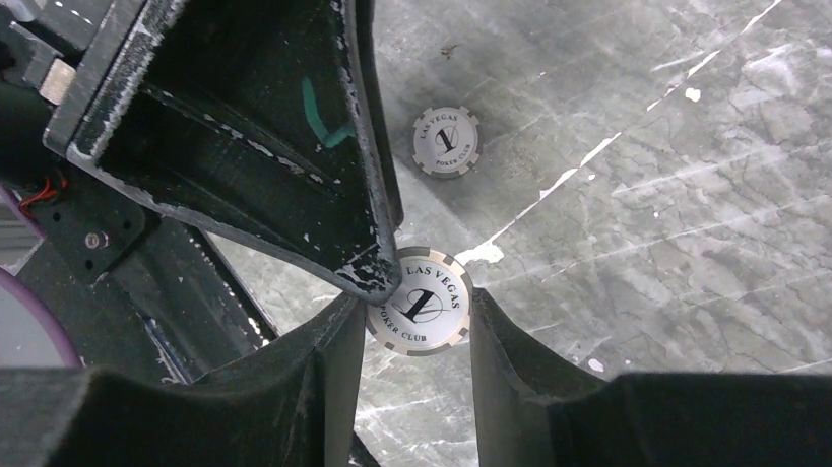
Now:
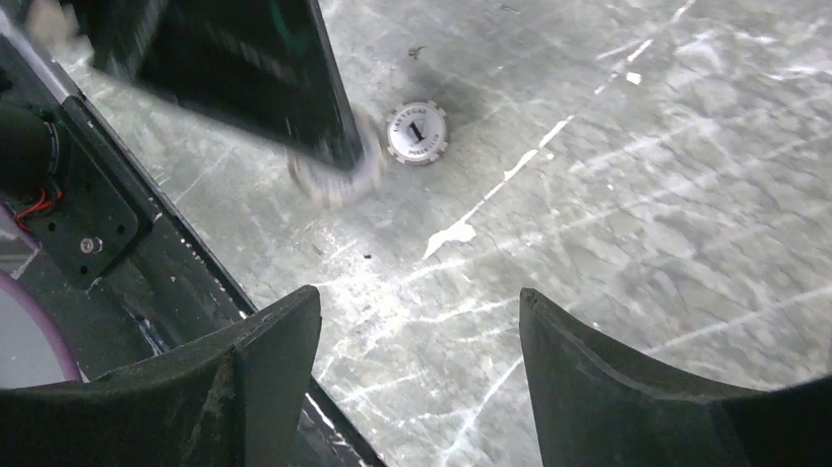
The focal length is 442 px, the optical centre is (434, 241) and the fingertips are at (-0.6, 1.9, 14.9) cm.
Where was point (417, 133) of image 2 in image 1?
[446, 142]
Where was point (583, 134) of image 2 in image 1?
[630, 154]
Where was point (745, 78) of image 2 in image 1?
[822, 102]
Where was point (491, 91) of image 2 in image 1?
[530, 100]
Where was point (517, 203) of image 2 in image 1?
[551, 226]
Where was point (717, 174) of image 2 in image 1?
[779, 209]
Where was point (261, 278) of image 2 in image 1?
[272, 286]
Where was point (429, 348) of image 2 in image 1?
[446, 373]
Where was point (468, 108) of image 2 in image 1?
[504, 117]
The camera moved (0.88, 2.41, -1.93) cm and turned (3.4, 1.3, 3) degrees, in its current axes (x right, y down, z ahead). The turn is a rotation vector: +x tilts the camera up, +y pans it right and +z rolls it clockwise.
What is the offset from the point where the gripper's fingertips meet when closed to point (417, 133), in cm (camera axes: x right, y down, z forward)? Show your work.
Same point in image 1: (446, 142)
Lens distortion: small
With the camera's turn undone = (446, 142) rotated by (-3.4, -1.3, -3) degrees = (431, 169)
Parallax in y = 169 - 133 = 36 px
Pixels from centre = 169 - 241 = -72 px
Depth = (focal length · move down - pixels from centre · move ahead) / parallax = (442 · 2.41 - (-72) · (-1.93)) / 36 = (1065.22 - 138.96) / 36 = 926.26 / 36 = 25.7 cm
Right of the camera = (x - centre x) · depth / focal length = (417 - 434) · 25.7 / 442 = -1.0 cm
Down from the camera = (y - centre y) · depth / focal length = (133 - 241) · 25.7 / 442 = -6.3 cm
Offset = (right, down, depth) - fingertips = (-1.0, -6.3, 25.7) - (-0.6, 1.9, 14.9) = (-0.4, -8.2, 10.8) cm
If I closed now, would that point be between the fingertips? no
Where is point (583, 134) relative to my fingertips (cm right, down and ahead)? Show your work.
Same point in image 1: (630, 154)
Lens distortion: small
With the camera's turn undone = (630, 154) rotated by (-3.4, -1.3, -3) degrees = (612, 172)
Parallax in y = 172 - 134 = 38 px
Pixels from centre = 172 - 241 = -69 px
Depth = (focal length · move down - pixels from centre · move ahead) / parallax = (442 · 2.41 - (-69) · (-1.93)) / 38 = (1065.22 - 133.17) / 38 = 932.05 / 38 = 24.5 cm
Right of the camera = (x - centre x) · depth / focal length = (583 - 434) · 24.5 / 442 = 8.3 cm
Down from the camera = (y - centre y) · depth / focal length = (134 - 241) · 24.5 / 442 = -5.9 cm
Offset = (right, down, depth) - fingertips = (8.3, -5.9, 24.5) - (-0.6, 1.9, 14.9) = (8.9, -7.8, 9.6) cm
If I closed now, would that point be between the fingertips? no
